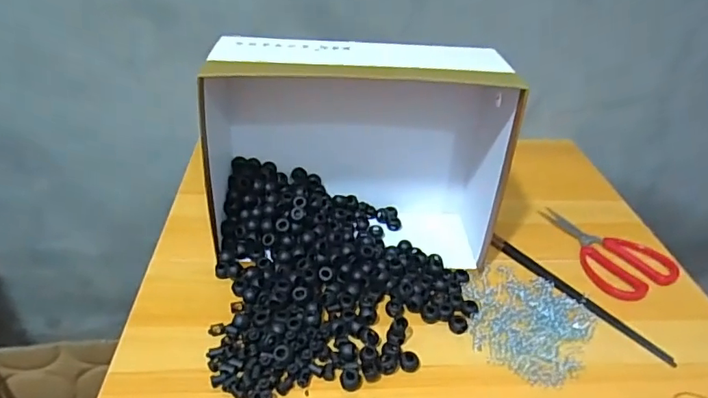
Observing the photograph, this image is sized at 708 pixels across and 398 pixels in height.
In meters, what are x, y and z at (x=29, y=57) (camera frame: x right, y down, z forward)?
(-0.442, -0.193, 0.702)

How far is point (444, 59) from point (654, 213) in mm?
676

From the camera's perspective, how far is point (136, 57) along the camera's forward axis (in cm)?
69.9

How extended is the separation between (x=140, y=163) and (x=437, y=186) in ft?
1.469

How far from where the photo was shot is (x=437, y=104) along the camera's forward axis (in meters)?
0.574

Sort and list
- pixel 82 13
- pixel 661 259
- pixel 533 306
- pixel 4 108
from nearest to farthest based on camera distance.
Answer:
pixel 533 306, pixel 661 259, pixel 82 13, pixel 4 108

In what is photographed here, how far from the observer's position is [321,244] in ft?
1.825

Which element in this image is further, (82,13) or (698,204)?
(698,204)

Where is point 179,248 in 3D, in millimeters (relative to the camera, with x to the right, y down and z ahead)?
(-191, 55, 566)

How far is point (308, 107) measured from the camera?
58.0 cm

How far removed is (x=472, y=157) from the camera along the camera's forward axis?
603mm

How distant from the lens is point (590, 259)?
593 mm

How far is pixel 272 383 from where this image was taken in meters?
0.429

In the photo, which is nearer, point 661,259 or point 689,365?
point 689,365

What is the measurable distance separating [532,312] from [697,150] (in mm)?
600

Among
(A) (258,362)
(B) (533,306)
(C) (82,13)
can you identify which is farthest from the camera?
(C) (82,13)

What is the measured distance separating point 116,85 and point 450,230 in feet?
1.631

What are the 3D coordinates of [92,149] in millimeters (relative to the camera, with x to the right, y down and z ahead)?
(-397, -75, 783)

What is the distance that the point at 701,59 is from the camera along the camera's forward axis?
79.1cm

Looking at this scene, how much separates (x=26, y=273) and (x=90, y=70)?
1.515 ft

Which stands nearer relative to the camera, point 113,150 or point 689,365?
point 689,365

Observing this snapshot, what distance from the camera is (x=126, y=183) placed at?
0.806 m

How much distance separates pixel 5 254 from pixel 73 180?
0.232m
